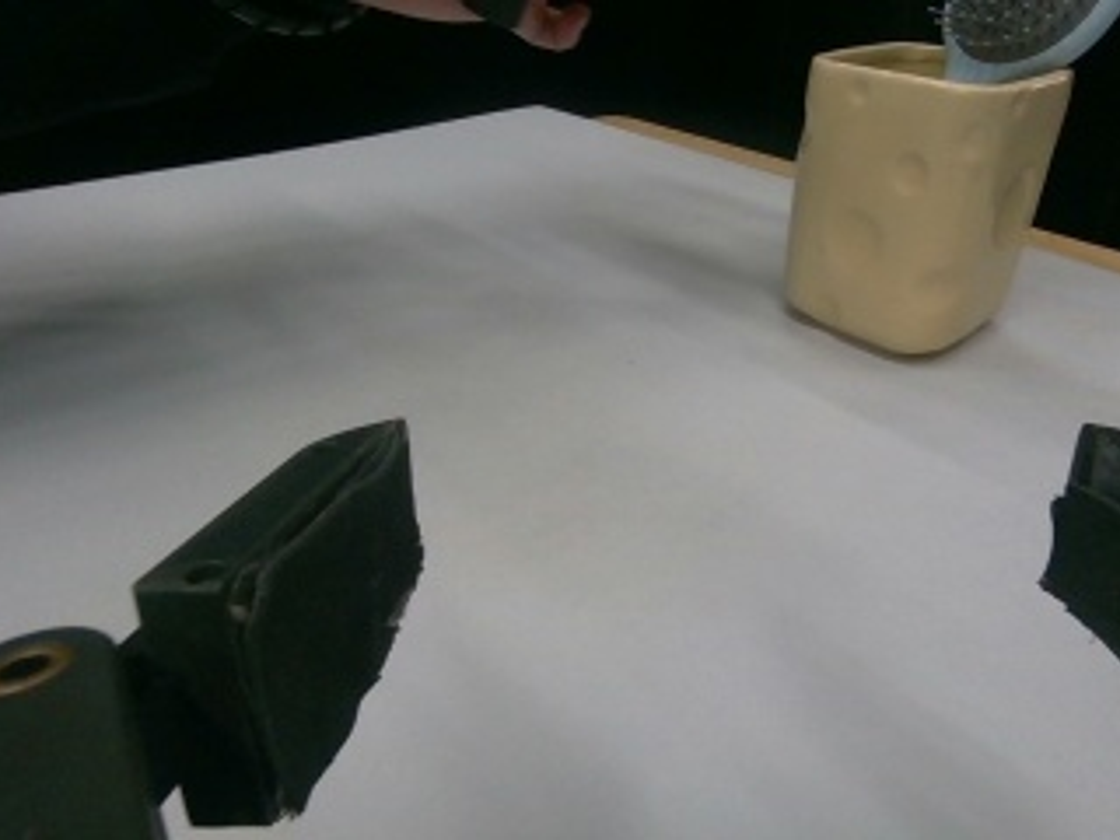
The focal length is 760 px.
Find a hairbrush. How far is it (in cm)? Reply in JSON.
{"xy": [1016, 40], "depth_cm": 29.2}
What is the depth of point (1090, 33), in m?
0.276
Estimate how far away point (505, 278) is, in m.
0.382
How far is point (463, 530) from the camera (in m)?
0.232
